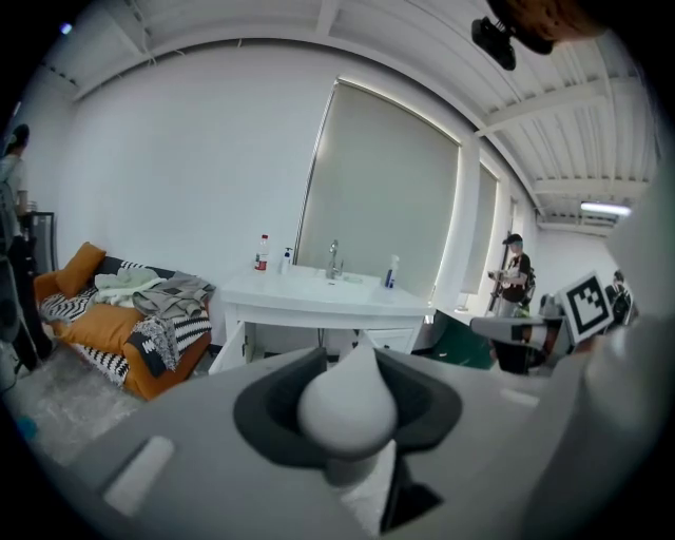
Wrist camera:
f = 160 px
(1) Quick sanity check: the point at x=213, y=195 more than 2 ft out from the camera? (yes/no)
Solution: yes
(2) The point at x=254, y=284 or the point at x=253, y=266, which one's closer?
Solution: Looks like the point at x=254, y=284.
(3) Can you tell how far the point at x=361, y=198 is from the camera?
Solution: I'd estimate 4.0 ft.
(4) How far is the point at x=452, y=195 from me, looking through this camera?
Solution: The depth is 4.8 ft.
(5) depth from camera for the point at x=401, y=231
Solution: About 4.5 ft from the camera.
